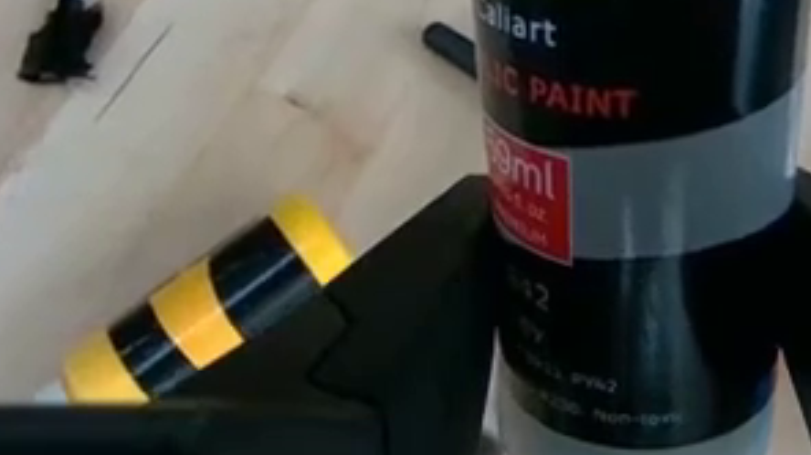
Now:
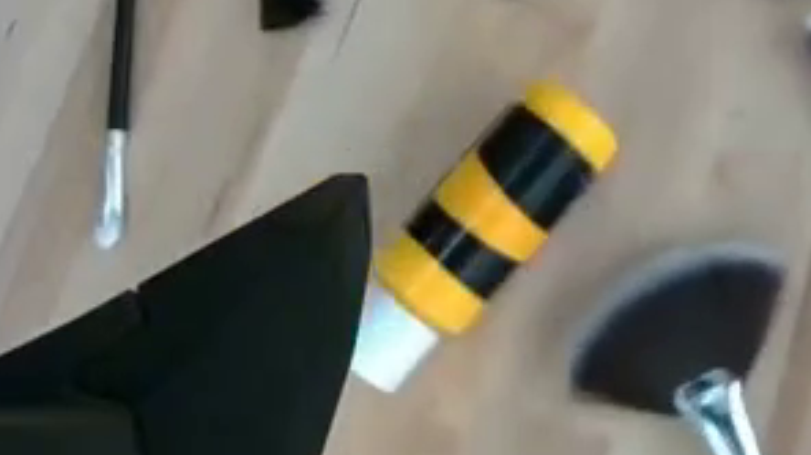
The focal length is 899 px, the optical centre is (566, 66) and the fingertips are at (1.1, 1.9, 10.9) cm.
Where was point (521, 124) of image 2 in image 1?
[263, 242]
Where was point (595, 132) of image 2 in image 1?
[336, 264]
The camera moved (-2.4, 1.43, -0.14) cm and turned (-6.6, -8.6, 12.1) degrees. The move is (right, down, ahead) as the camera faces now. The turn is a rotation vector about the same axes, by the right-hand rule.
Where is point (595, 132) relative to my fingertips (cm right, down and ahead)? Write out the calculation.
In image 1: (336, 264)
Lens distortion: small
With the camera's turn undone = (336, 264) rotated by (6.6, 8.6, -12.1) degrees = (511, 183)
Disparity in x = 511 - 595 = -84 px
Pixels from centre = 511 - 566 = -55 px
Depth = (focal length * move right - pixels from centre * move ahead) / disparity = (899 * (-2.4) - (-55) * (-0.14)) / (-84) = (-2157.6 - 7.7) / (-84) = -2165.3 / (-84) = 25.8 cm
Right of the camera = (x - centre x) * depth / focal length = (595 - 566) * 25.8 / 899 = 0.8 cm
Down from the camera = (y - centre y) * depth / focal length = (132 - 66) * 25.8 / 899 = 1.9 cm
Offset = (right, down, depth) - fingertips = (0.8, 1.9, 25.8) - (1.1, 1.9, 10.9) = (-0.3, 0.0, 14.9) cm
Is that point where the fingertips would close? no
